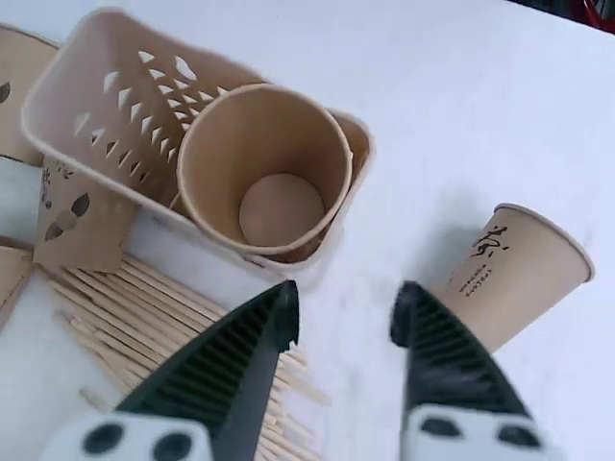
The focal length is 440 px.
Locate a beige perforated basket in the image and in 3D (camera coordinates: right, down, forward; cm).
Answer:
(106, 105), at (-10.5, -6.3, 23.4)

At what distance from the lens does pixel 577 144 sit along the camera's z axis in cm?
37.4

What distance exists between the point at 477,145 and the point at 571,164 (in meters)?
0.080

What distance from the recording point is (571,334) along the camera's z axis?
0.334m

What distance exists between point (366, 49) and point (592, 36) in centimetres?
20.4

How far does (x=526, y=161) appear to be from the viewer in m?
0.371

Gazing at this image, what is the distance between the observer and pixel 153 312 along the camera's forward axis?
13.09 inches

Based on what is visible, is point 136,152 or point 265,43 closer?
point 136,152

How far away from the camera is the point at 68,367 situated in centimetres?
32.4

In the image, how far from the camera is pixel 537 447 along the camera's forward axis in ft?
0.237

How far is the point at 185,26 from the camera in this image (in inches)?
15.54

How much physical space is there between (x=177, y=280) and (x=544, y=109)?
1.124ft

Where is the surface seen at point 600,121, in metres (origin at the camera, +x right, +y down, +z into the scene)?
(0.258, -0.089, 0.378)

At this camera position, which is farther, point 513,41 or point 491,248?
point 513,41

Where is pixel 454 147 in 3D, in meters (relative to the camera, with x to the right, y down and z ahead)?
(0.130, -0.065, 0.373)

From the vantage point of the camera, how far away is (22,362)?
0.323 meters

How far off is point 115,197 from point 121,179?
1.21 inches
